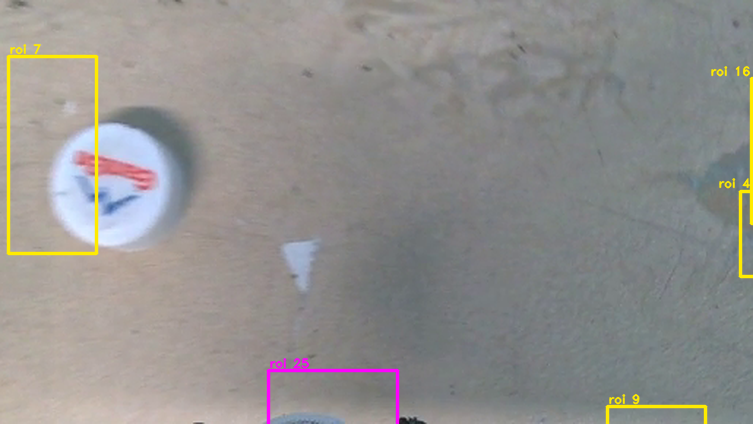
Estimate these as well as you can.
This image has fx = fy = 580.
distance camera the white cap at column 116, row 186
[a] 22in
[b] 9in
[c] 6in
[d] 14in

c

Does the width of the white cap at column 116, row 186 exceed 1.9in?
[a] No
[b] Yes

a

